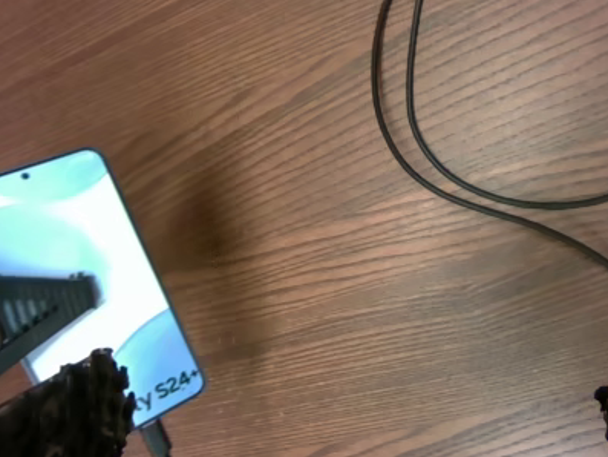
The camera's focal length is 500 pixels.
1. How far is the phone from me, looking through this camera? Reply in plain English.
It's 9.9 inches away.
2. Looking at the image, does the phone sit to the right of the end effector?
No.
